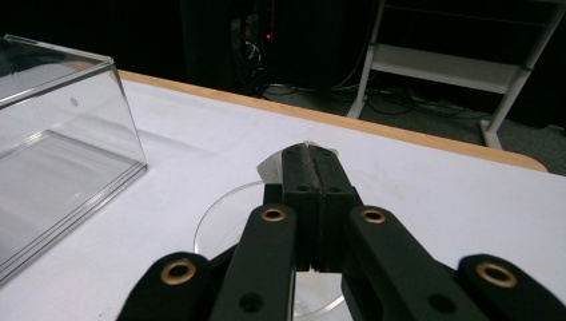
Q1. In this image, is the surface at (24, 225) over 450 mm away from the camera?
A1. nope

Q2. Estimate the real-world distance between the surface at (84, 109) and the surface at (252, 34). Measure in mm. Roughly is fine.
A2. 1730 mm

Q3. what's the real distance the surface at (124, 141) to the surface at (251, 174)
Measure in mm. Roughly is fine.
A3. 119 mm

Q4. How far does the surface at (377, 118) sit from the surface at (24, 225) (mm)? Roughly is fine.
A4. 1741 mm

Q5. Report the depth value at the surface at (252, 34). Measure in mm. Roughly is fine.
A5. 1779 mm

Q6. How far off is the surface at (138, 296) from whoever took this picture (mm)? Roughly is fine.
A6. 51 mm

